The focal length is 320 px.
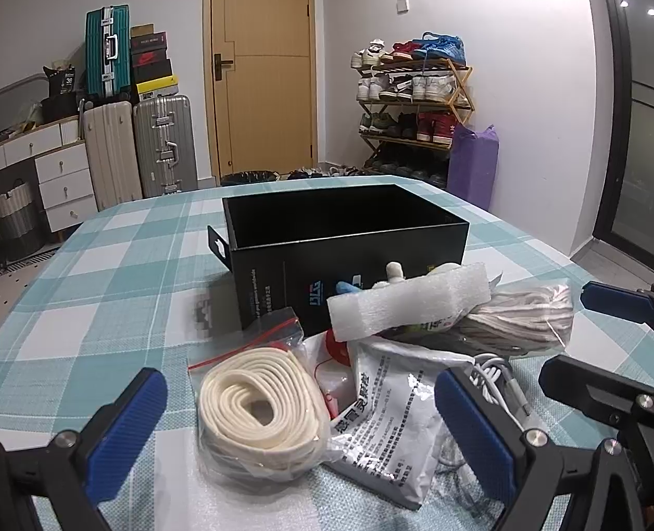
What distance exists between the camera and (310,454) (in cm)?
12.0

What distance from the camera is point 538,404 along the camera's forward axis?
0.570 ft

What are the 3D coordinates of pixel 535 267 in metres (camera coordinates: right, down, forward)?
(0.261, 0.000, 0.338)

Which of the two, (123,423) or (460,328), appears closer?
(123,423)

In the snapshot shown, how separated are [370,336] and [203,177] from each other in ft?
8.32

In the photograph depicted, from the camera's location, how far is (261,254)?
7.36 inches

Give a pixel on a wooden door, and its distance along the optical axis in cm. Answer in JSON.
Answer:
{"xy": [260, 56], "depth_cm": 209.8}

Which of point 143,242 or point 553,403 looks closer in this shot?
point 553,403

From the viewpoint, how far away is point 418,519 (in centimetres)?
10.8

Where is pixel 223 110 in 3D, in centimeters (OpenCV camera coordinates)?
(-78.4, -122.0, 218.6)

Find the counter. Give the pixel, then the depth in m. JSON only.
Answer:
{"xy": [96, 295], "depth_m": 0.257}

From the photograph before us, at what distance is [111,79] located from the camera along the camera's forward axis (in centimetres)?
133.8

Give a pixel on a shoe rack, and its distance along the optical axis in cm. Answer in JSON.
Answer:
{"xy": [414, 103], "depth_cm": 141.8}

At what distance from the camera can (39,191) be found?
1.37 m

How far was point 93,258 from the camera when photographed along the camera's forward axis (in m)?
0.33

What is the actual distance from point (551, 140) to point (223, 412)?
5.123 ft

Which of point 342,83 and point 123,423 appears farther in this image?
point 342,83

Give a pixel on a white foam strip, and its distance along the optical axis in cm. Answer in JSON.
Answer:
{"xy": [409, 301], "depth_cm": 15.9}

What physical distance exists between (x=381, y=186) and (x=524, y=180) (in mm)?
1342

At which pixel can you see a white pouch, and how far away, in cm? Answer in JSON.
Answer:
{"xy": [401, 415], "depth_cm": 14.4}

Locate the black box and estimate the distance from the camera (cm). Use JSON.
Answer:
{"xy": [341, 254], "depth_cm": 20.4}

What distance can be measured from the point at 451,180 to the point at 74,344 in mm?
1505

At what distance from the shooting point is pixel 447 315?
0.15 metres
